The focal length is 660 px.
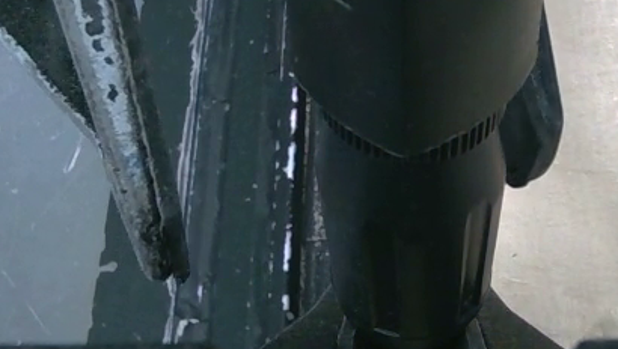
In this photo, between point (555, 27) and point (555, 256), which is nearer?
point (555, 256)

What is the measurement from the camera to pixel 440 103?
6.2cm

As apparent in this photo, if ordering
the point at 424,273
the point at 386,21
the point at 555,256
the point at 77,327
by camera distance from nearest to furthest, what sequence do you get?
the point at 386,21
the point at 424,273
the point at 555,256
the point at 77,327

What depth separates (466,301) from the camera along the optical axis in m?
0.091

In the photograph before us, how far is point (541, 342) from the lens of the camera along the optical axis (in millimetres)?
90

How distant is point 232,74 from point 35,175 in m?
0.137

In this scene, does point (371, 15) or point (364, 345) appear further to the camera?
point (364, 345)

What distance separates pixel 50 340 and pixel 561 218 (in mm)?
268

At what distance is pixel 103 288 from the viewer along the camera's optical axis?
0.365 metres

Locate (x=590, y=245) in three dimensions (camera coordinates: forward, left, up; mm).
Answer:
(256, -115, -30)

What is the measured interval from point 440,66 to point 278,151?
285 millimetres

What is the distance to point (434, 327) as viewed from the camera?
3.60 inches

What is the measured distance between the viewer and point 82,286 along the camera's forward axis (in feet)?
1.223

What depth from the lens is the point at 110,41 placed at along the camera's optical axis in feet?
0.256

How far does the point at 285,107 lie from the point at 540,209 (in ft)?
0.474

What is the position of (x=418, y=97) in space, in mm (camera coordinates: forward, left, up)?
(61, -10, 7)

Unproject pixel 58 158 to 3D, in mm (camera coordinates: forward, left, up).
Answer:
(411, 143, 11)

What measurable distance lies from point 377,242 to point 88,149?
349 millimetres

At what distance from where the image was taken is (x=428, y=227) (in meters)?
0.075

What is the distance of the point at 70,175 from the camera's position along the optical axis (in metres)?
0.402

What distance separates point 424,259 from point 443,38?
0.033 metres

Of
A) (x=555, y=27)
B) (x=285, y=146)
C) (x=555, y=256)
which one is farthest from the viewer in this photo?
(x=285, y=146)
